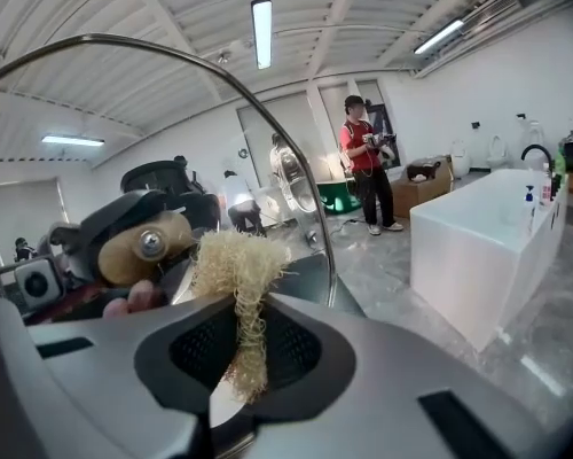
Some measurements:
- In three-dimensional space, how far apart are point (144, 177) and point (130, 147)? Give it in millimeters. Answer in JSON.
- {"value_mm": 3870}
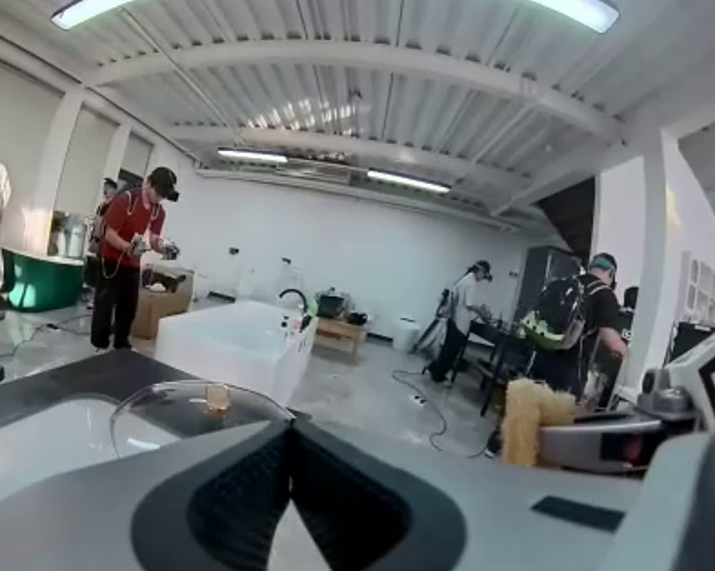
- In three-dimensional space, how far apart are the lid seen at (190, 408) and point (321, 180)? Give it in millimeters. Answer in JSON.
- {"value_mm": 4394}
